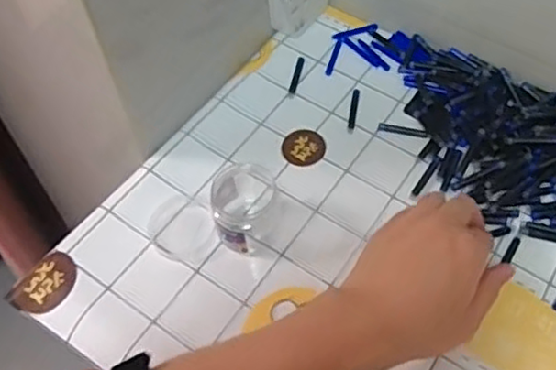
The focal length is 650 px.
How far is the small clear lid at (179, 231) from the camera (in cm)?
53.8
